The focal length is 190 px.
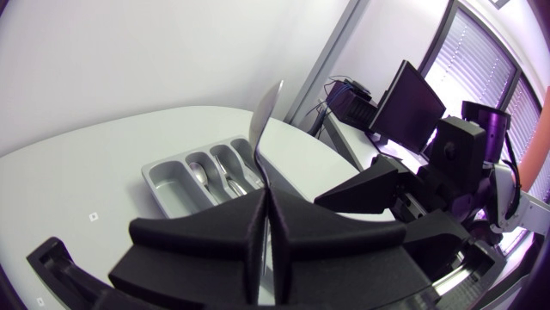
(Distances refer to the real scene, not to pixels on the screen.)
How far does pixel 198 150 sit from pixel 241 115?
335 millimetres

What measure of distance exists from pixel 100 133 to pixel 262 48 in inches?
25.63

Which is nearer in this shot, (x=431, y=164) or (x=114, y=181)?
(x=431, y=164)

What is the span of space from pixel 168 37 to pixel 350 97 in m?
1.005

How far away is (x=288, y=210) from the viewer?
0.066 meters

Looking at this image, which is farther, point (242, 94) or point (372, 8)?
point (372, 8)

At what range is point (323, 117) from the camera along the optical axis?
1.267m

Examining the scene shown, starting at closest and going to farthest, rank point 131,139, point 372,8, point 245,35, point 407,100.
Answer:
point 131,139 → point 245,35 → point 407,100 → point 372,8

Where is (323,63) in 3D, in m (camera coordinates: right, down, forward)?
(0.219, -0.298, 0.691)

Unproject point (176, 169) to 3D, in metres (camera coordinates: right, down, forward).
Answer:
(-0.183, 0.058, 0.362)

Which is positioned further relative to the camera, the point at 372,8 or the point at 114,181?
the point at 372,8

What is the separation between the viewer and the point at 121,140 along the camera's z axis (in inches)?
15.07

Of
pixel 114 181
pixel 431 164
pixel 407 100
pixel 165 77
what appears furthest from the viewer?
pixel 407 100

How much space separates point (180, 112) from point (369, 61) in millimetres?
1746

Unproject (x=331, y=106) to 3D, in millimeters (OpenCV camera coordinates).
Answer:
(420, -223, 1214)

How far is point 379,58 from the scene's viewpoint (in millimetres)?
1536

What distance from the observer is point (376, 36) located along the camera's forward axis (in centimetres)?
144.6

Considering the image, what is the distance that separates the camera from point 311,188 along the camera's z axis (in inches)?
21.67

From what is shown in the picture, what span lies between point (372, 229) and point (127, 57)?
1.775 feet

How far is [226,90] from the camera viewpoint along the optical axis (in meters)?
0.742

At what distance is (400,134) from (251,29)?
106.3 centimetres

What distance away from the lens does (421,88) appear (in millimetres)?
855

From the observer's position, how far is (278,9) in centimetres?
62.6
